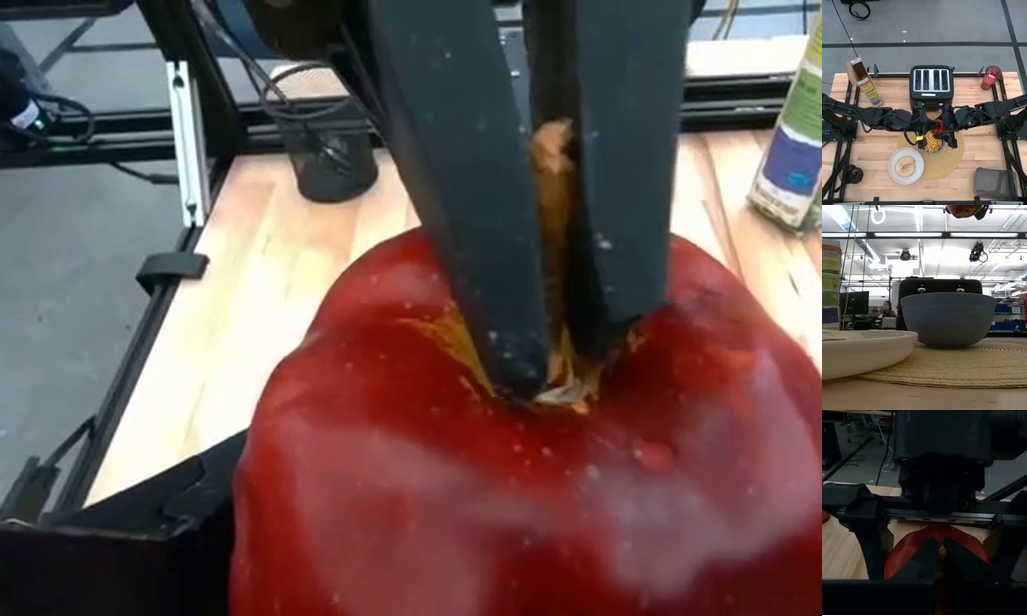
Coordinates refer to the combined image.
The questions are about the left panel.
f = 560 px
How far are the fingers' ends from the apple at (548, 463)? 5.4 cm
